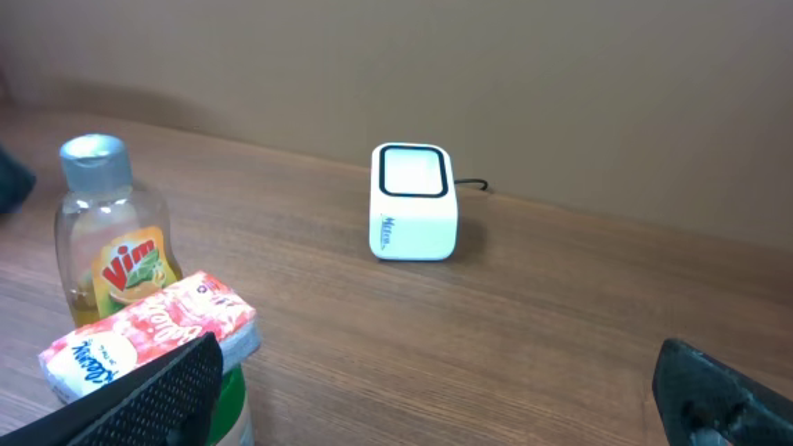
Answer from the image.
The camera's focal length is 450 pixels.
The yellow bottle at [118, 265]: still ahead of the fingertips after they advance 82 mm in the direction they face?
yes
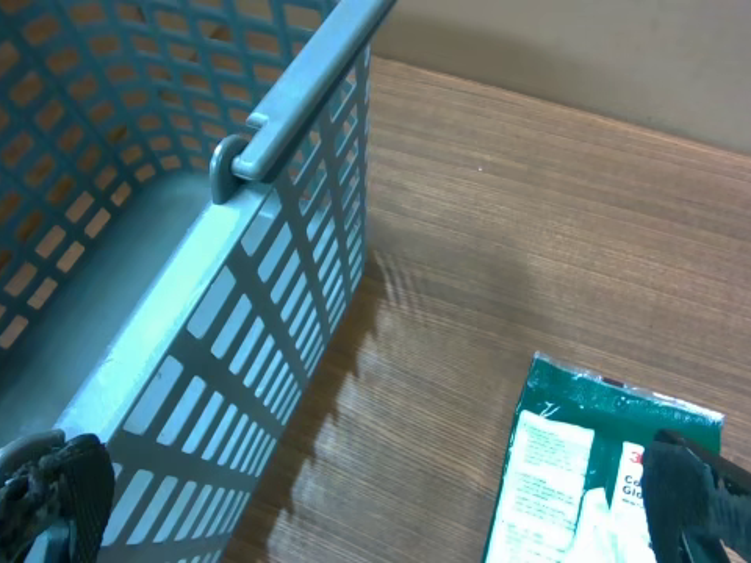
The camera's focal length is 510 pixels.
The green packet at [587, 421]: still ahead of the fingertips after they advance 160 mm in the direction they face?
yes
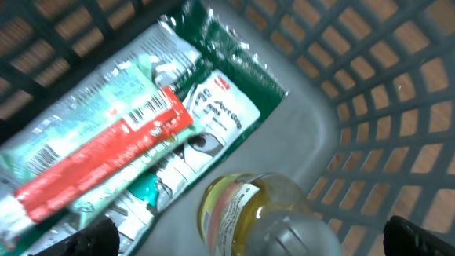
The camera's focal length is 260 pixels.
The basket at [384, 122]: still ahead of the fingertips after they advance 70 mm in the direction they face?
yes
